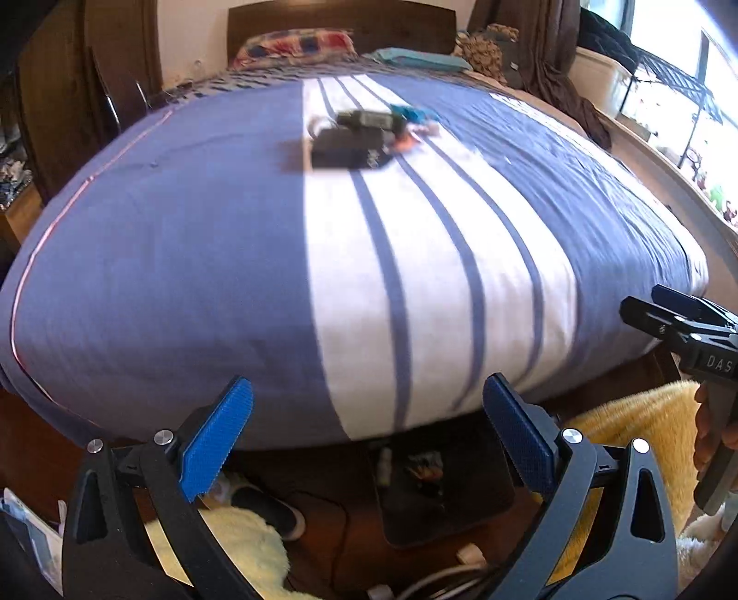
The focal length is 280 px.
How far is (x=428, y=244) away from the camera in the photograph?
183 millimetres

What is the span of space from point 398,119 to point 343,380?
287 mm

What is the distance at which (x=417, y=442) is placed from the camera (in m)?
0.531

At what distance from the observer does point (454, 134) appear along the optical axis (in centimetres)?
34.3

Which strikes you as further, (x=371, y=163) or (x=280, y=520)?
(x=280, y=520)

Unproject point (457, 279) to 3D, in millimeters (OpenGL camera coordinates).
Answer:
(55, 11, -171)

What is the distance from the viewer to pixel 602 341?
203 mm

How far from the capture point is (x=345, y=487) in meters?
0.480

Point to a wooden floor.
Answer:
[41, 443]

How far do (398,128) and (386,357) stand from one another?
262 millimetres

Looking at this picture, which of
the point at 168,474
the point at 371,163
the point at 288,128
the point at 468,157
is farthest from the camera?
the point at 288,128

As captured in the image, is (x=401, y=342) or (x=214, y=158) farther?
(x=214, y=158)

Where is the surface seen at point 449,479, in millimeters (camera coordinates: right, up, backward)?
(161, -364, -470)

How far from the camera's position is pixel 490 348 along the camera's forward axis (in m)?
0.179

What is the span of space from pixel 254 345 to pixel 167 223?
14.9cm

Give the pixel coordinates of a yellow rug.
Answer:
[646, 415]

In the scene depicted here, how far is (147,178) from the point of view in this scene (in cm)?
25.4

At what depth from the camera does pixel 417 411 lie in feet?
0.682

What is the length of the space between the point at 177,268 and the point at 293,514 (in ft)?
1.629
